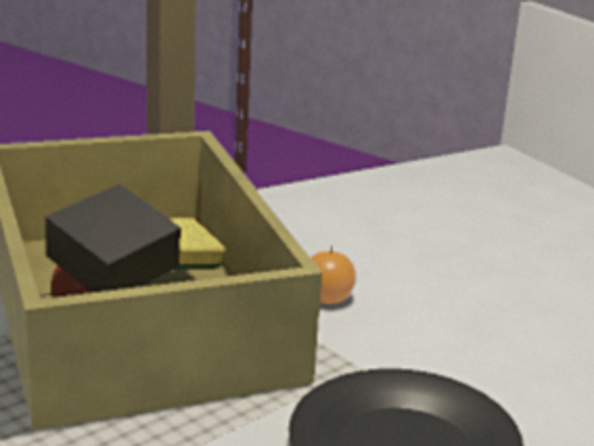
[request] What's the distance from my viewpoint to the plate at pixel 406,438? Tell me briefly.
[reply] 92.6 centimetres.
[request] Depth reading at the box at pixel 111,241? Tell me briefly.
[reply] 97.3 centimetres or so.
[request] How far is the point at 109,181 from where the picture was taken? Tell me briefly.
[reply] It's roughly 124.7 centimetres from the lens.
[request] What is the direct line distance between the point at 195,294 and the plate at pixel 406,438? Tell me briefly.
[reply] Best guess: 22.7 centimetres.
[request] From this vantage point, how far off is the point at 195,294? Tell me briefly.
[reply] Its depth is about 92.0 centimetres.
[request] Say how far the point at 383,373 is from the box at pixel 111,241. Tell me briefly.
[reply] Approximately 28.3 centimetres.
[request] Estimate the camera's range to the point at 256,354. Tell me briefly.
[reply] Looks like 96.9 centimetres.
